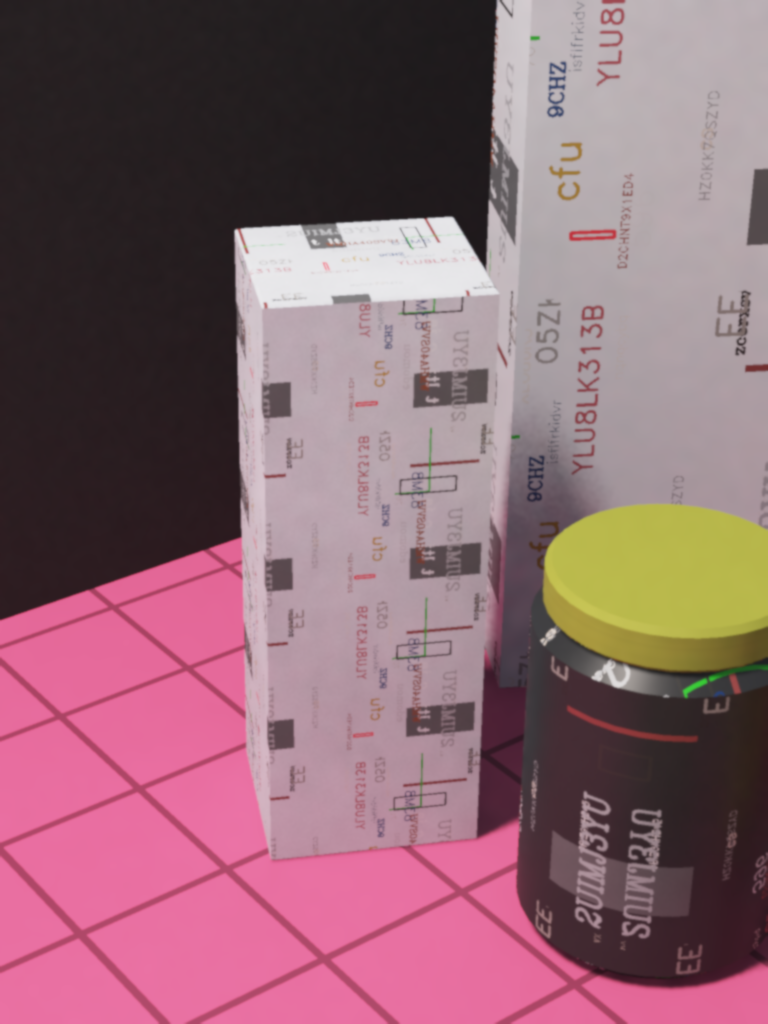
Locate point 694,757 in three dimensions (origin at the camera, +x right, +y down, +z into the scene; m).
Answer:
(0.091, 0.072, 0.607)

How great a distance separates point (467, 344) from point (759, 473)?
0.614ft

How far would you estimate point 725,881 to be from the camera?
63.4cm

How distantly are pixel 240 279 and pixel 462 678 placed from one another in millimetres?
149

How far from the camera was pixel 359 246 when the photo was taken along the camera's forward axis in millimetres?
649

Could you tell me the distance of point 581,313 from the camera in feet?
2.386

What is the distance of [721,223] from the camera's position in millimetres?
719

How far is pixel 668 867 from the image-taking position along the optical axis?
2.056 feet

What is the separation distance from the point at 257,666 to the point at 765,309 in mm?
220

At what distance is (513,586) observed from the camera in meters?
0.777

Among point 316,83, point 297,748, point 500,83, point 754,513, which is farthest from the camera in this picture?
point 316,83

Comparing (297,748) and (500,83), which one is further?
(500,83)

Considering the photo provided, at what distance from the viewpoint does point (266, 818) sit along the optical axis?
70.8 centimetres

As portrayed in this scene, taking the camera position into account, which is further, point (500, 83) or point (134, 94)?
point (134, 94)

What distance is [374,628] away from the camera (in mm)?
667

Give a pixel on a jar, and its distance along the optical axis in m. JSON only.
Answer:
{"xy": [648, 742], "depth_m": 0.606}

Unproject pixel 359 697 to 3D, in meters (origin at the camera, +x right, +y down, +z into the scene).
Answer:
(-0.008, 0.061, 0.679)

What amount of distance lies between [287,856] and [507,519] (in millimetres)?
150
